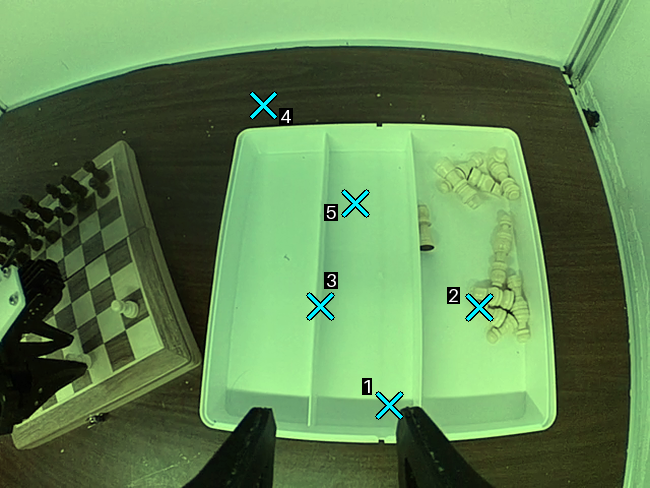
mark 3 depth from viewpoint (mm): 288
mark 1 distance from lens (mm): 253
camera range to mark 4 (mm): 385
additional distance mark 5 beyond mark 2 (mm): 55
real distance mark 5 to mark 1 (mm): 181
